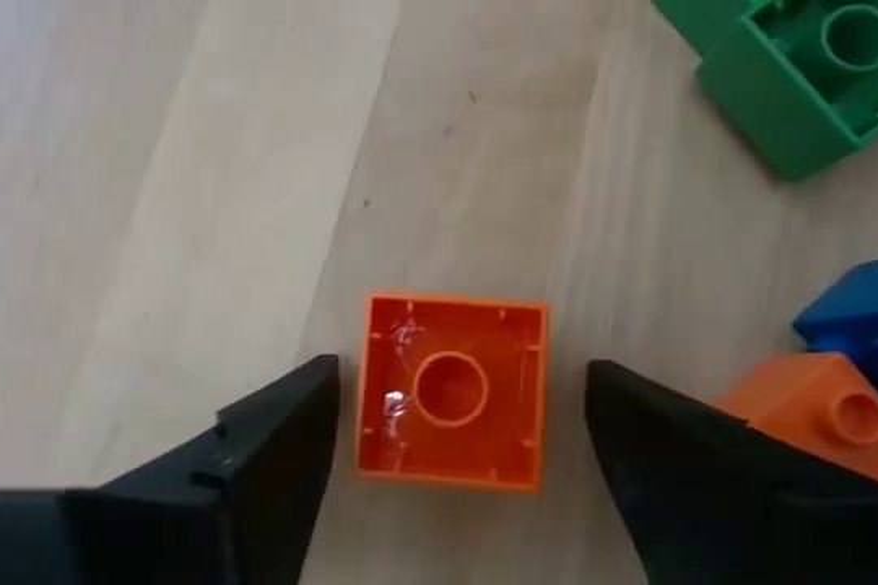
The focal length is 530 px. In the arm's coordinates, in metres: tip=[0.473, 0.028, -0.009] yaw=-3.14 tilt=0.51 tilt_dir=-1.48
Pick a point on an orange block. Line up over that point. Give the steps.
Orange block: at (454, 392)
Going straight down, the gripper lands at: (469, 389)
Gap right in the picture ≈ -0.003 m
Gap up in the picture ≈ 0.000 m
Picture right, in the arm's axes = (cos(yaw), sin(yaw)) = (cos(-3.14), sin(-3.14)) = (-1.000, -0.002)
Picture up, in the arm's axes = (-sin(yaw), cos(yaw)) = (0.002, -1.000)
Move = gap right * picture right + gap up * picture up = -0.003 * (-1.000, -0.002) + 0.000 * (0.002, -1.000) = (0.003, 0.000) m
Goal = tip + move = (0.473, 0.028) + (0.003, 0.000) = (0.476, 0.028) m
Distance to move = sqrt(0.003^2 + 0.000^2) = 0.003 m
Lined up to begin with (within 0.02 m)? 0.003 < 0.02, so yes
